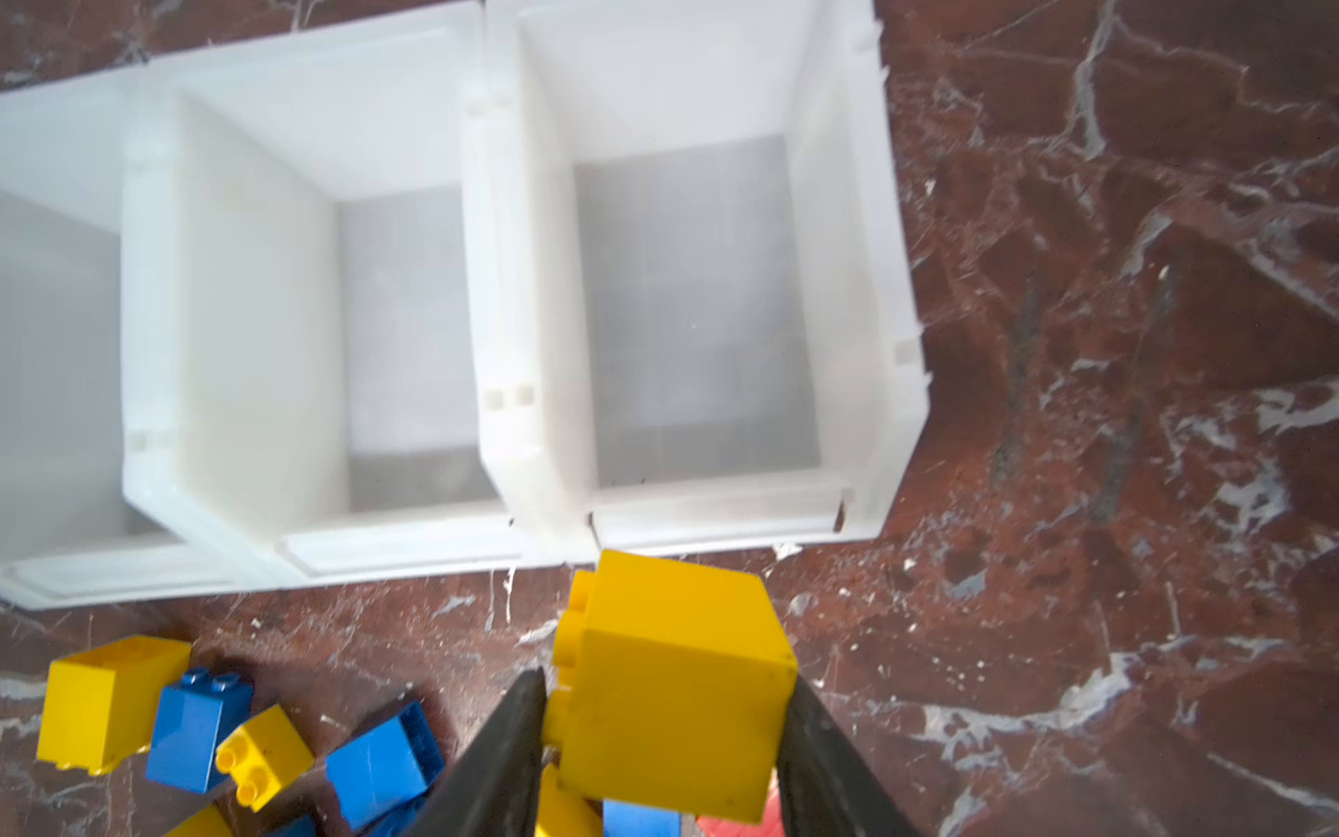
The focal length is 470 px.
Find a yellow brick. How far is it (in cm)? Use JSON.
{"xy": [262, 754], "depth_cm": 20.6}
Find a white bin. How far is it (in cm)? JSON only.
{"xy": [704, 385], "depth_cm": 21.4}
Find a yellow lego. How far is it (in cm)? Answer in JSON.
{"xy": [104, 687], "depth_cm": 20.2}
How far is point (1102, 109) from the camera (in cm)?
21.0
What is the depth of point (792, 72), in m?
0.173
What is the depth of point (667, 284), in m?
0.218
